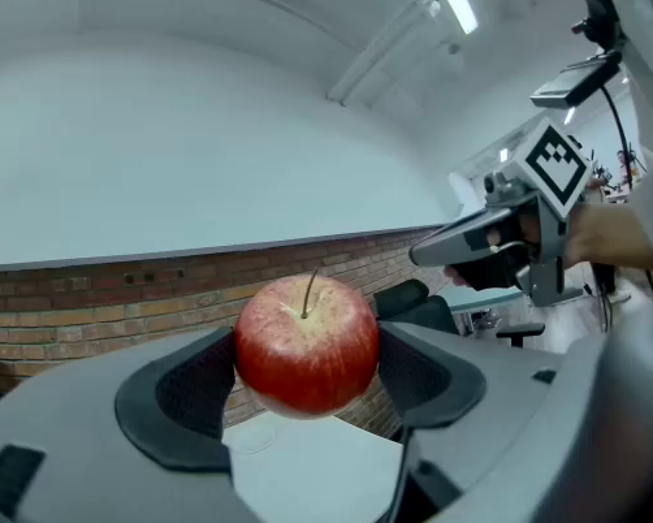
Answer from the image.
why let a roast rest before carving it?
Resting lets the juices settle back into the meat so less runs out when you cut it.
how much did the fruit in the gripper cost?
I can't tell its price from a photo.
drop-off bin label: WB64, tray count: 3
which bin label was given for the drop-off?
The drop-off bin label is WB64.
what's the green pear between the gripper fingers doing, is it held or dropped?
It's a red apple, and it's held.
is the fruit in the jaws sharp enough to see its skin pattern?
Yes, it's in clear enough focus to see the streaks and speckles on its skin.
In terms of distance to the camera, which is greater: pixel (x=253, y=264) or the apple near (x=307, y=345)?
Pixel (x=253, y=264).
